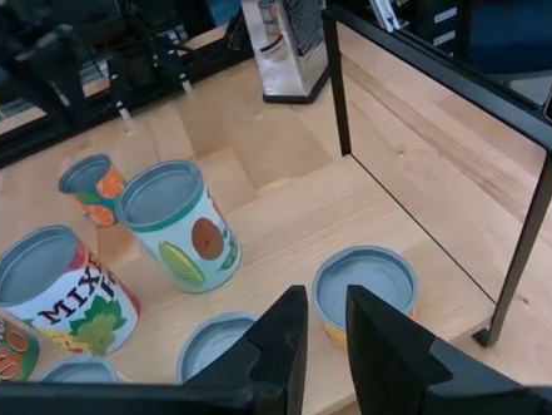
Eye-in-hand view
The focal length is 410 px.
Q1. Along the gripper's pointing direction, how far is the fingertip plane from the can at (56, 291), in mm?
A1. 126 millimetres.

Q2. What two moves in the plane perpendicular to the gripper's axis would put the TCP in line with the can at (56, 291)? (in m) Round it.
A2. Left: 0.15 metres, down: 0.07 metres.

